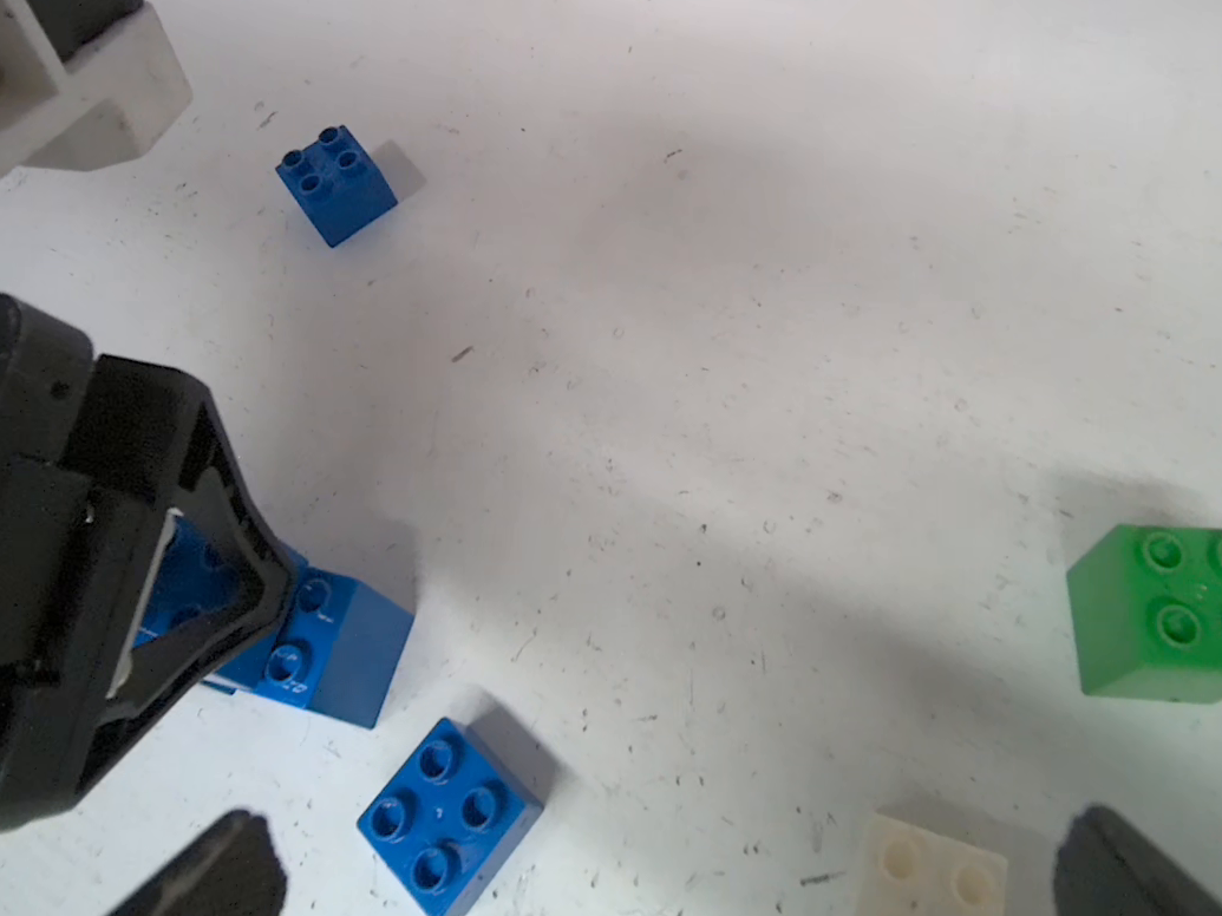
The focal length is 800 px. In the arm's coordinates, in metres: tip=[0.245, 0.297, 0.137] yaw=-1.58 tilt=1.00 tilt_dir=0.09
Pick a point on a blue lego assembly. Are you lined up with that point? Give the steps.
Blue lego assembly: pixel (449, 820)
Going straight down, the gripper lands at: (739, 875)
Error right in the image ≈ -0.070 m
Error up in the image ≈ 0.009 m
Image right, in the arm's axes = (cos(yaw), sin(yaw)) = (cos(-1.58), sin(-1.58)) = (-0.009, -1.000)
Image up, in the arm's axes = (-sin(yaw), cos(yaw)) = (1.000, -0.009)
Move = error right × image right + error up × image up = -0.070 × (-0.009, -1.000) + 0.009 × (1.000, -0.009) = (0.010, 0.070) m
New position = tip + move = (0.245, 0.297) + (0.010, 0.070) = (0.255, 0.367) m
Length of the move = √(0.010² + 0.070²) = 0.071 m
Lined up (within 0.02 m)? 0.071 ≥ 0.02, so no
